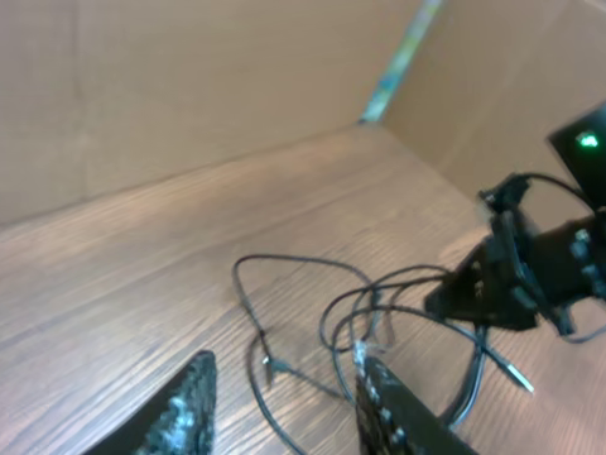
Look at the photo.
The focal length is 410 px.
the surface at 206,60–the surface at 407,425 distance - 61.0 centimetres
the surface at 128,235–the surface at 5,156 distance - 18.1 centimetres
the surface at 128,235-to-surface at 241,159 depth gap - 20.4 centimetres
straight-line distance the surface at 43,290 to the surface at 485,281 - 49.9 centimetres
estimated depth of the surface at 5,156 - 48.1 centimetres
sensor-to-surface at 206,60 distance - 58.7 centimetres
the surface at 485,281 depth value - 32.3 centimetres
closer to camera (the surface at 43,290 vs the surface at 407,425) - the surface at 407,425
